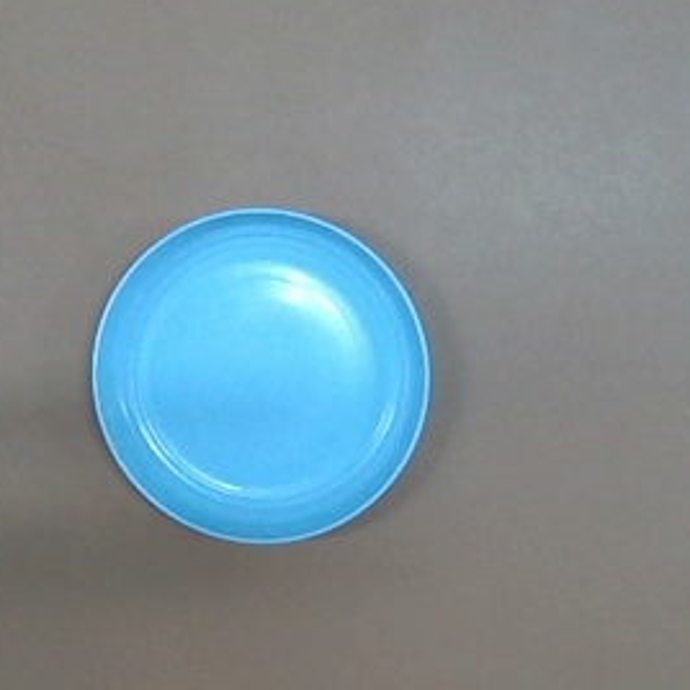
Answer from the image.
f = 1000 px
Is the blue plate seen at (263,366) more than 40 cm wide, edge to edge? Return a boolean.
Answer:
false
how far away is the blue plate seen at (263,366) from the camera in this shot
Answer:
59.8 cm
